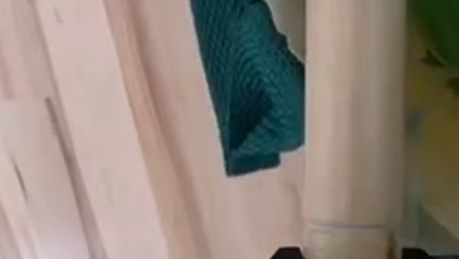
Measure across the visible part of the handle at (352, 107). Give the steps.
Physical size ≈ 1.6 cm
Edge pixels: (307, 107), (402, 108)
Apparent size = sqrt((402 - 307)^2 + (108 - 107)^2) = 95 px
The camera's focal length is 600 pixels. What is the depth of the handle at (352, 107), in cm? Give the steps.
Distance = focal length * physical size / apparent size = 600 * 1.6 / 95 = 10.1 cm
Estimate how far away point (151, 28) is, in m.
0.287
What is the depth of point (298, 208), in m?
0.302
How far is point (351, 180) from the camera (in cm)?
9.8
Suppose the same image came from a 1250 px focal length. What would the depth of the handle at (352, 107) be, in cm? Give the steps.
Distance = focal length * physical size / apparent size = 1250 * 1.6 / 95 = 21.1 cm
